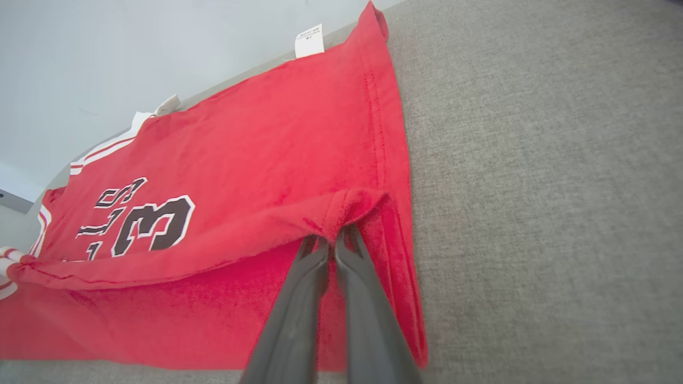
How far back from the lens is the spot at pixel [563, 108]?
It's roughly 11.4 centimeters from the lens.
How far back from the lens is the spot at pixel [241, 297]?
It's roughly 13.2 centimeters from the lens.
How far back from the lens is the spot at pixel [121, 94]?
It's roughly 52.6 centimeters from the lens.
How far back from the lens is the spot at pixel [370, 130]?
It's roughly 15.2 centimeters from the lens.
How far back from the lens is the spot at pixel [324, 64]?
It's roughly 21.5 centimeters from the lens.
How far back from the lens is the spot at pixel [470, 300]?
It's roughly 9.4 centimeters from the lens.
